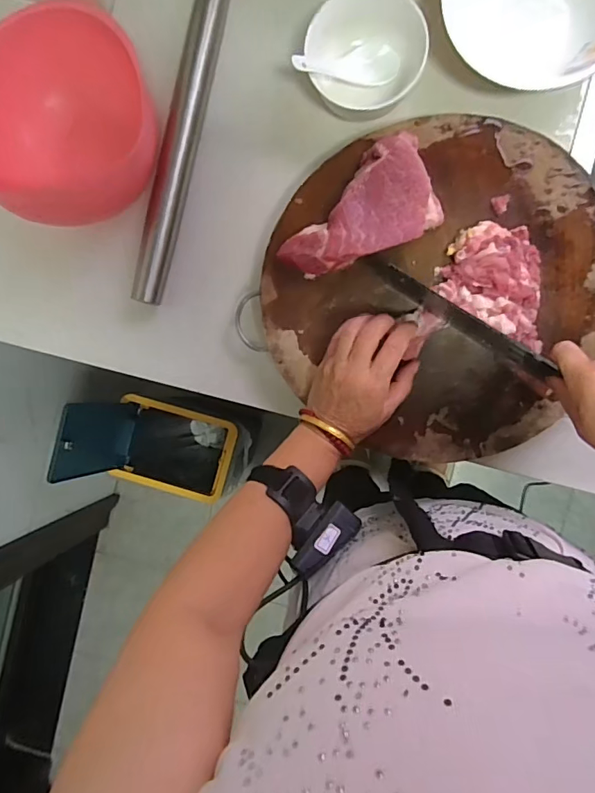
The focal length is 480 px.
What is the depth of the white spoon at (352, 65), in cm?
47.6
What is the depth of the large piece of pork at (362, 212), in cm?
45.5
